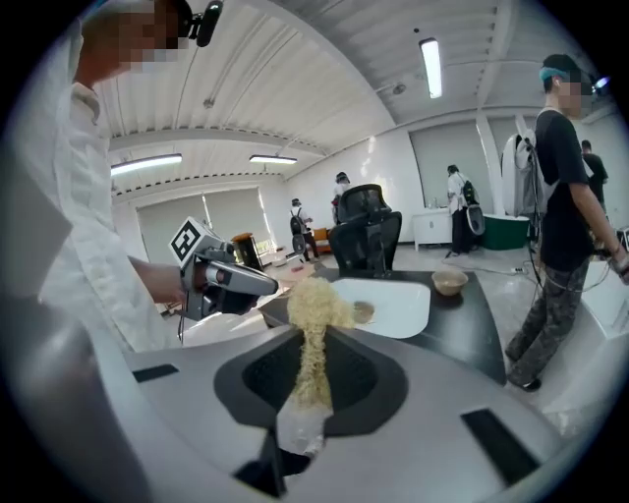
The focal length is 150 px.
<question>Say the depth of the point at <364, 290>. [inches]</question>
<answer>25.5 in</answer>
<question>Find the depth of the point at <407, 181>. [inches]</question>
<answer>112.2 in</answer>
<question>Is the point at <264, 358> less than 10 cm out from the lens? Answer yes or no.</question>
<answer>Yes</answer>
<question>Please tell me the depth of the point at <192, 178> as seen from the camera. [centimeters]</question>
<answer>278.9 cm</answer>
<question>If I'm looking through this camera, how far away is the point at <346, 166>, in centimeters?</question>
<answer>355.1 cm</answer>
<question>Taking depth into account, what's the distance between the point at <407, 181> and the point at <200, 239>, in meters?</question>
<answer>3.823 m</answer>
